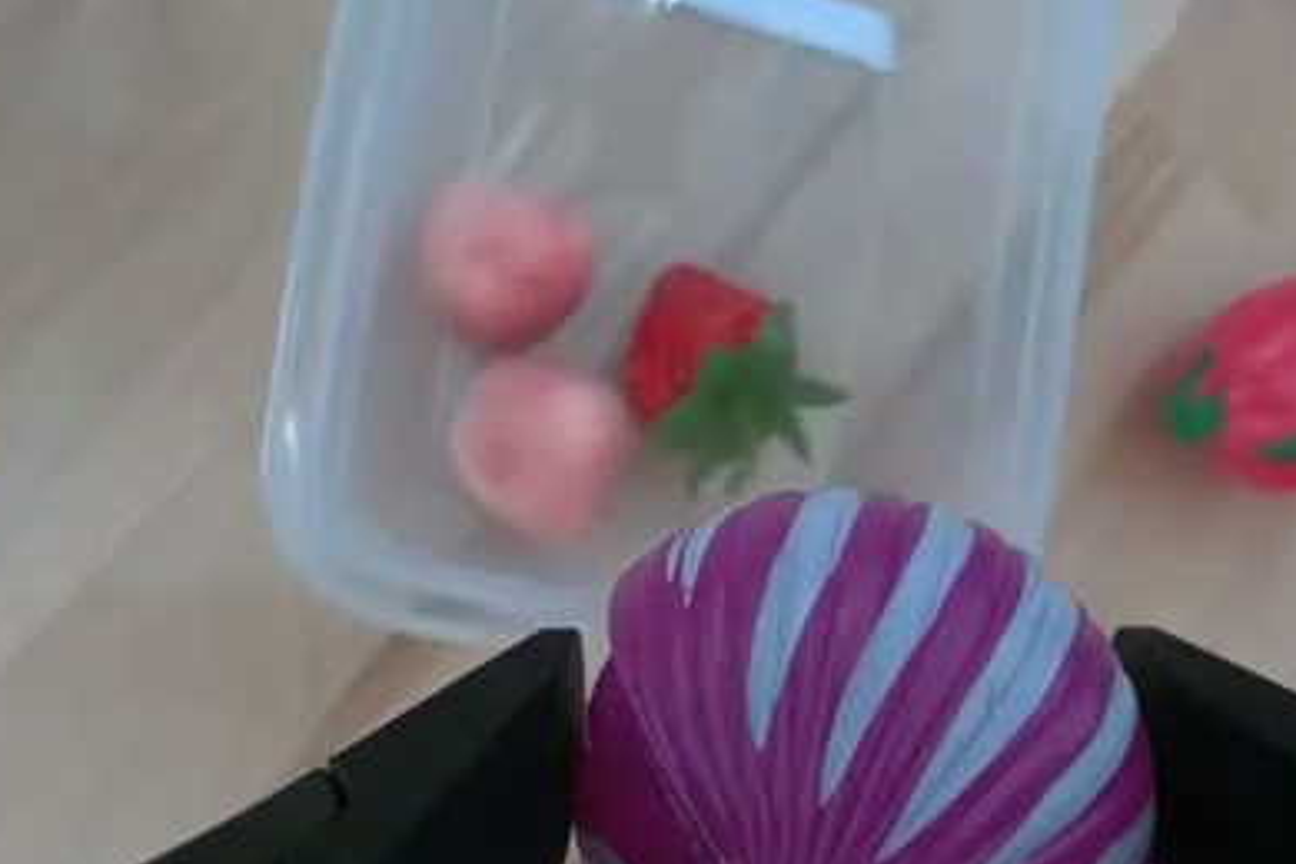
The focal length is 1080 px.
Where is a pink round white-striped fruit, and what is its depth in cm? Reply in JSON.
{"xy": [546, 436], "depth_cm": 18.3}
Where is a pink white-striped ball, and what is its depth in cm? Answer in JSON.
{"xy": [865, 815], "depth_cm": 8.2}
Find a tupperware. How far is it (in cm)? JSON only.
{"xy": [785, 74], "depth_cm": 22.5}
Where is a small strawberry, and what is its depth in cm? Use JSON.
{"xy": [719, 387], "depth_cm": 19.4}
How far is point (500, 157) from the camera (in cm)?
20.8
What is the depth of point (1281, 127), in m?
0.260
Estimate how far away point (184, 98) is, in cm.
19.3
